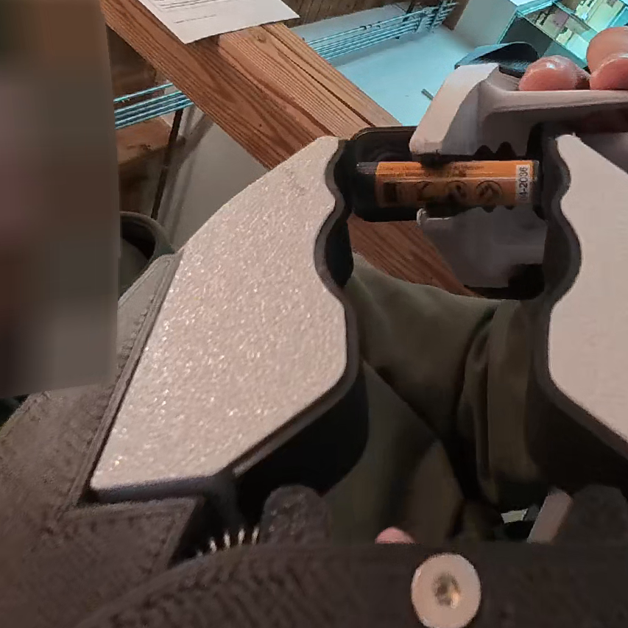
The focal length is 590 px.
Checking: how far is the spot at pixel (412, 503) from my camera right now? 417 mm.
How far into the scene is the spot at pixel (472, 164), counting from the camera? 126 mm.
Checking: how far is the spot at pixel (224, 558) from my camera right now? 61 mm.
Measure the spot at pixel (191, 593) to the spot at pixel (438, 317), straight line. 424 mm.
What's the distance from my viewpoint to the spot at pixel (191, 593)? 60 mm.
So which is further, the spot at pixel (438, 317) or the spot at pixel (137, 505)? The spot at pixel (438, 317).
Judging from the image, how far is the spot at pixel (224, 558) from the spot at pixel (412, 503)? 376 mm.
